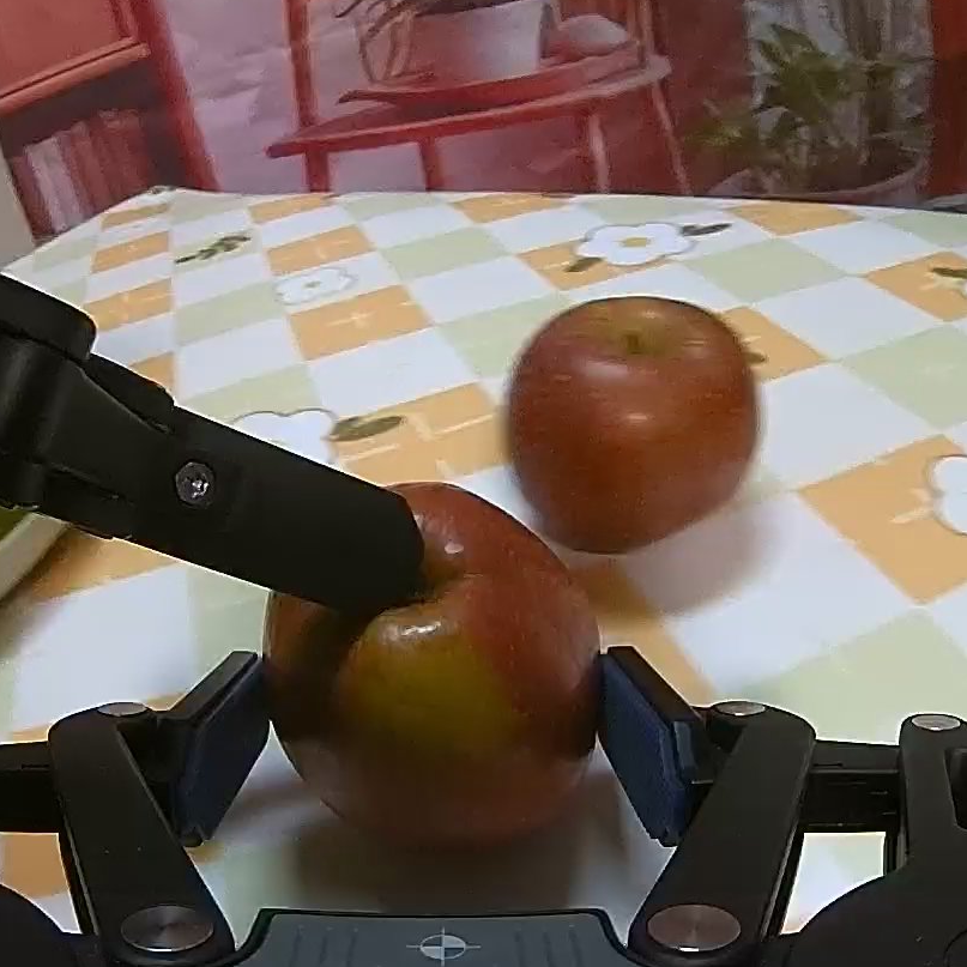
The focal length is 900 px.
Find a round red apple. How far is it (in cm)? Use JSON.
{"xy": [443, 719], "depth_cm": 11.4}
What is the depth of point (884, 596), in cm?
19.0
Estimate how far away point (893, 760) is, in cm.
8.4
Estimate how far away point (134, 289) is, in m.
0.48
